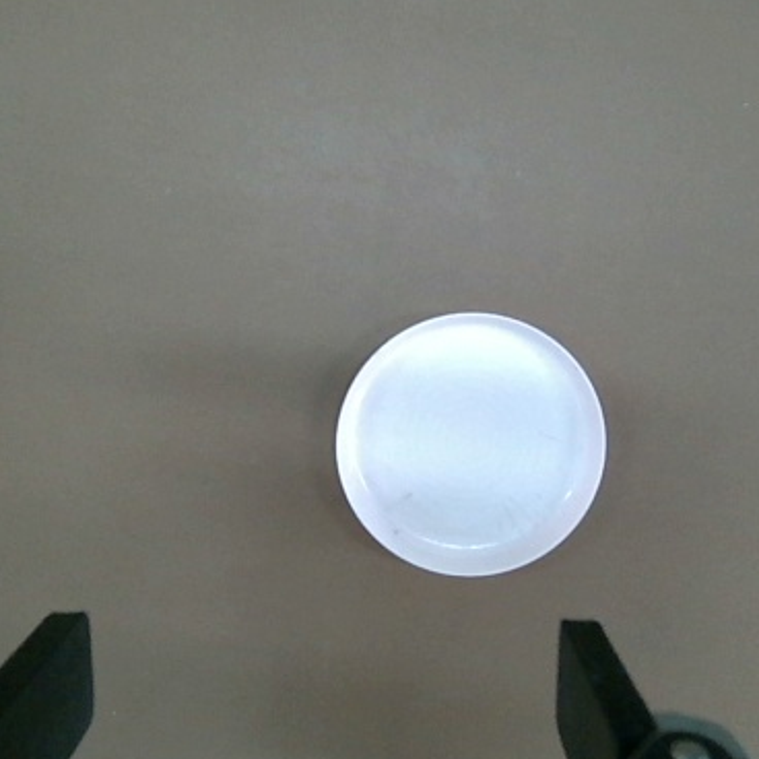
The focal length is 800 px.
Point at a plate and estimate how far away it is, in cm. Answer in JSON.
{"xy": [473, 442], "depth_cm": 56.4}
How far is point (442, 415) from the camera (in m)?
0.56
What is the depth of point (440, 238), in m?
0.55
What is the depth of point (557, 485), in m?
0.56
